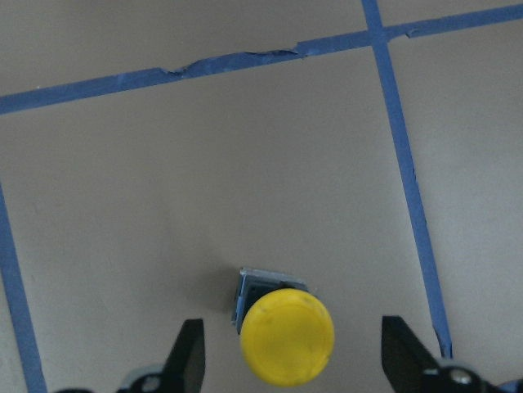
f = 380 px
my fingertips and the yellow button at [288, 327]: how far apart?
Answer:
0.011 metres in a straight line.
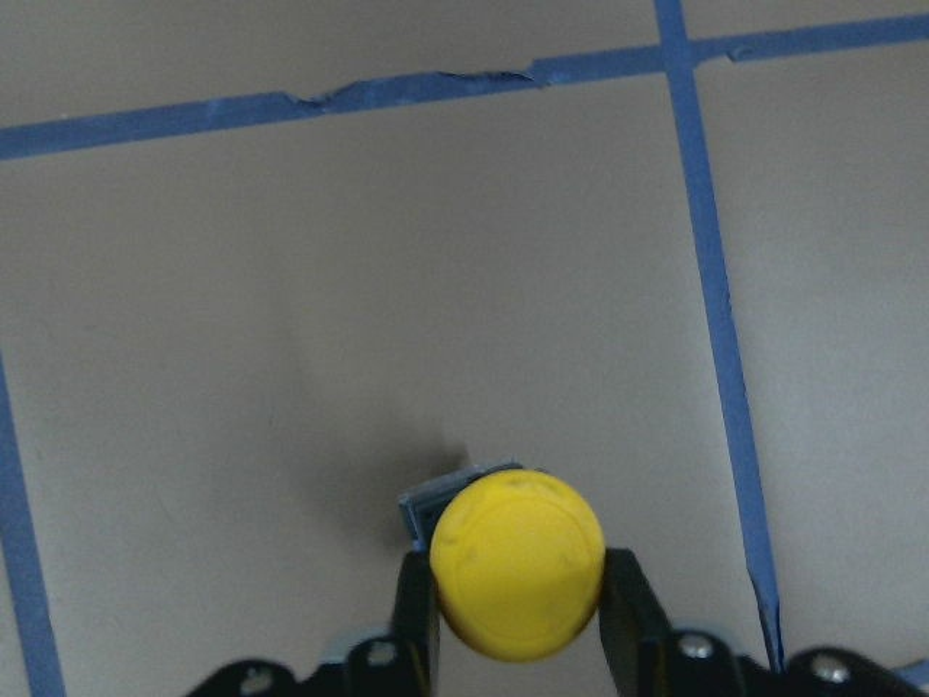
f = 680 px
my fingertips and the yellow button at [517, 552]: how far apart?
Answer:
0.020 metres in a straight line.
